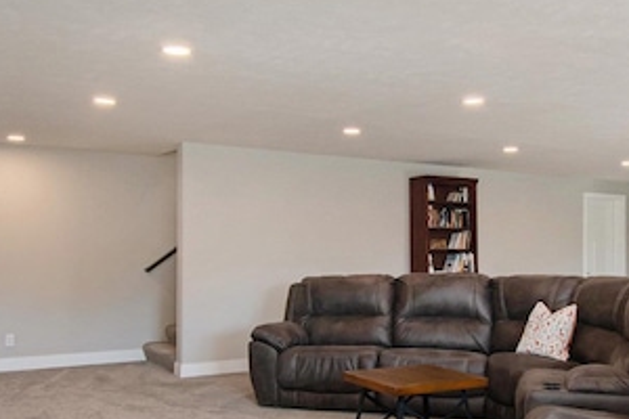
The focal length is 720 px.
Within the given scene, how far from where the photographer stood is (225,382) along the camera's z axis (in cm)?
635

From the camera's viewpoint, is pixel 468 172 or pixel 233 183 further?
pixel 468 172

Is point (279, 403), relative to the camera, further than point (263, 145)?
No

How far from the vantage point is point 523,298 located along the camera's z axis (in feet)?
18.0

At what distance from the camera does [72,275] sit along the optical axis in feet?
24.0

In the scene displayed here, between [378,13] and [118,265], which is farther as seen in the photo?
[118,265]

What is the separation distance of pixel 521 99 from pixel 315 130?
6.14 feet

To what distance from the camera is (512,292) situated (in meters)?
5.59

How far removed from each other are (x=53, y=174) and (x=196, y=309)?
2029 mm

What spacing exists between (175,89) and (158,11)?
1464 mm

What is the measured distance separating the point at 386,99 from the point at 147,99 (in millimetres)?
1602

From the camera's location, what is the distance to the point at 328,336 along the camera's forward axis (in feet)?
19.1

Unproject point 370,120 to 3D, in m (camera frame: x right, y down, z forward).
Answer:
(0.44, -0.68, 5.58)

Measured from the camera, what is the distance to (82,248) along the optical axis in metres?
7.39

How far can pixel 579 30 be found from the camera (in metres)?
3.30

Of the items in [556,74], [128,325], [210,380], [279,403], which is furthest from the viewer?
[128,325]

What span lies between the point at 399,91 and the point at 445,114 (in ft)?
2.83

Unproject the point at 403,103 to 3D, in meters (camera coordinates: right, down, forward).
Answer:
(0.62, -0.73, 4.97)

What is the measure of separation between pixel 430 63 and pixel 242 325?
381 centimetres

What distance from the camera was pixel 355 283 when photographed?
604 centimetres

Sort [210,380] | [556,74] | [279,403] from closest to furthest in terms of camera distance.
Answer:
[556,74]
[279,403]
[210,380]

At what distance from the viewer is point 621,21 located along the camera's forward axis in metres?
3.16

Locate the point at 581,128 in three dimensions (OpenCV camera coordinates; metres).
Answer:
(2.24, -0.67, 5.89)
